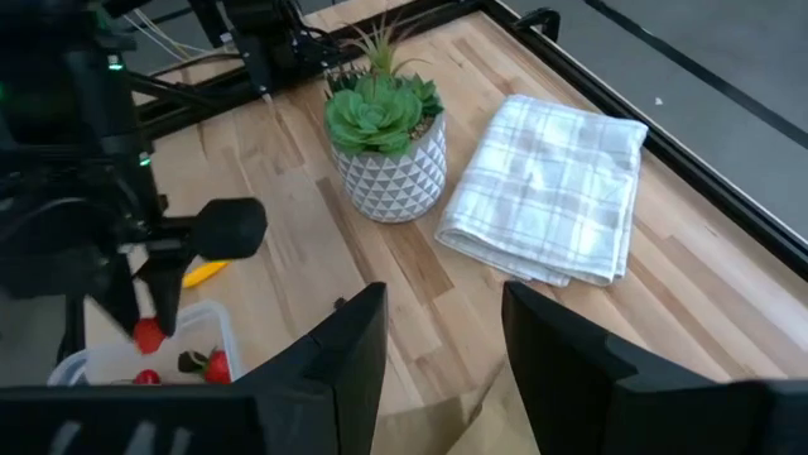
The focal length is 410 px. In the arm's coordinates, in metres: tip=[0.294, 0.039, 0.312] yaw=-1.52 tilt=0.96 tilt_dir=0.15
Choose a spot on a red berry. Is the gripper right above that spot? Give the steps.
Red berry: pixel (147, 335)
Where the gripper would land: (471, 446)
Offset right in the image ≈ -0.228 m
Offset up in the image ≈ 0.056 m
Image right, in the arm's axes = (cos(yaw), sin(yaw)) = (cos(-1.52), sin(-1.52)) = (0.051, -0.999)
Image up, in the arm's axes = (-sin(yaw), cos(yaw)) = (0.999, 0.051)
Move = offset right * image right + offset up * image up = -0.228 * (0.051, -0.999) + 0.056 * (0.999, 0.051) = (0.044, 0.231) m
Goal = tip + move = (0.294, 0.039) + (0.044, 0.231) = (0.338, 0.270) m
Distance to move = sqrt(0.044^2 + 0.231^2) = 0.235 m
Lined up (within 0.02 m)? 0.235 >= 0.02, so no
